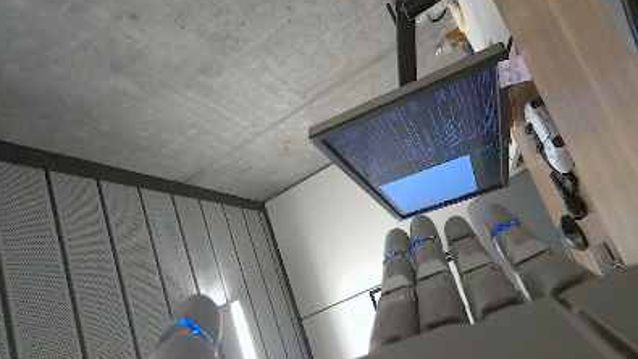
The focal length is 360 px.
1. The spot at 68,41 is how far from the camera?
Around 120.7 cm
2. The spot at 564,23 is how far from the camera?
Around 37.3 cm
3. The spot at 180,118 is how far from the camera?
Around 166.3 cm
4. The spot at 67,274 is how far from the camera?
Around 138.2 cm
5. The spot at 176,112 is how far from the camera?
Around 162.2 cm
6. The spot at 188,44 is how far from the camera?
Around 136.0 cm
